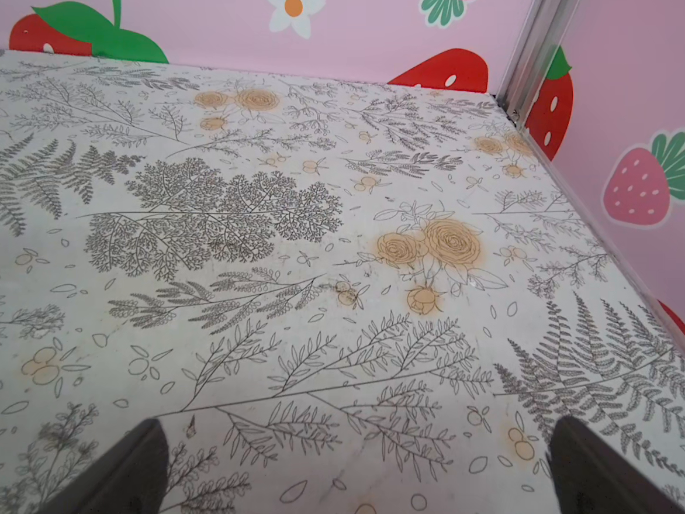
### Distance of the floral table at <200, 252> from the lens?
9.3 inches or so.

